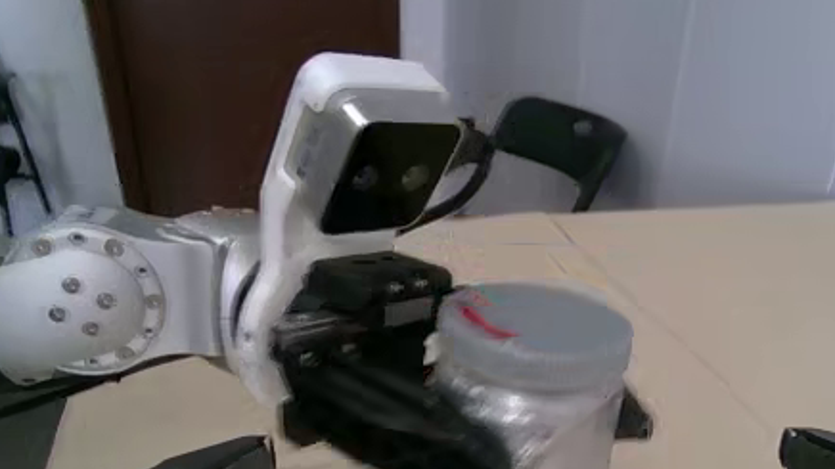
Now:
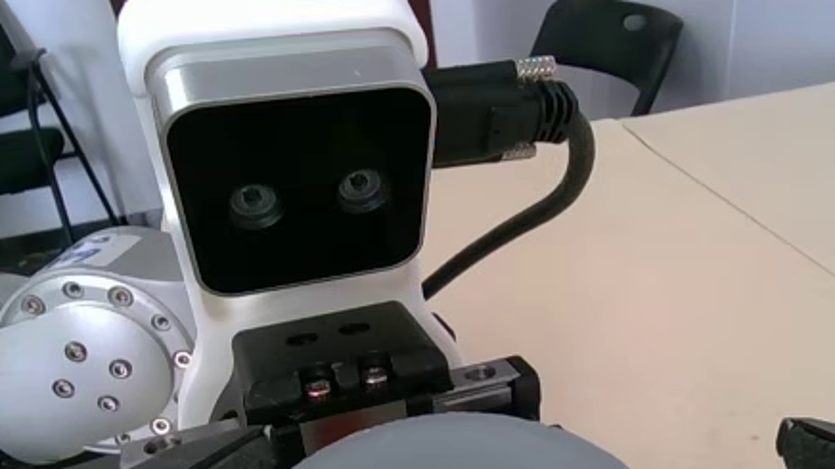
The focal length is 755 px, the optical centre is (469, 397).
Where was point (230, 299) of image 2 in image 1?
moved
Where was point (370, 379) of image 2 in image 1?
moved
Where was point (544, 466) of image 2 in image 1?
moved
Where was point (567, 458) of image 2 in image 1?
moved
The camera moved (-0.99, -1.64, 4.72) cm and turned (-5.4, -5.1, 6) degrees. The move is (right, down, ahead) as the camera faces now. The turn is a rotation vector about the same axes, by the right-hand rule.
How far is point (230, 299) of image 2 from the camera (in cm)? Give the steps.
In image 1: it moved, so can't triangulate
Depth ≈ 14.0 cm
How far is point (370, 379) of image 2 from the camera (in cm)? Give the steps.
In image 1: it moved, so can't triangulate
Depth ≈ 13.1 cm
